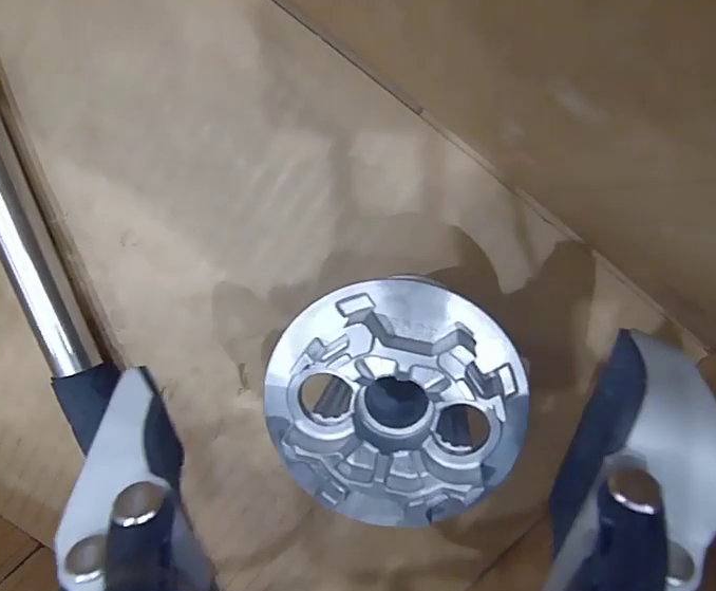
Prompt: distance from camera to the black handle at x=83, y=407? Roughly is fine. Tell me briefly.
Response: Around 172 mm.

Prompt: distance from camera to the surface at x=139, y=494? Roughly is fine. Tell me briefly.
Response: Around 82 mm.

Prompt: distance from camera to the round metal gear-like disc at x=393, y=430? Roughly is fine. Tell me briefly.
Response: Around 108 mm.

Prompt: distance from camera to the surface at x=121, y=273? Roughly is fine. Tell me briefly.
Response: Around 178 mm.

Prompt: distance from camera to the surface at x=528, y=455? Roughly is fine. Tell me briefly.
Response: Around 171 mm.

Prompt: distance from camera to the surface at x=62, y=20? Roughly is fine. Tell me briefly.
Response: Around 162 mm.

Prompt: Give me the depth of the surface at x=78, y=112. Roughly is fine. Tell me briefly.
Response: Somewhere near 168 mm.

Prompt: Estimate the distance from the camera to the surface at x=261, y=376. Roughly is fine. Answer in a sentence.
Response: I'd estimate 179 mm.

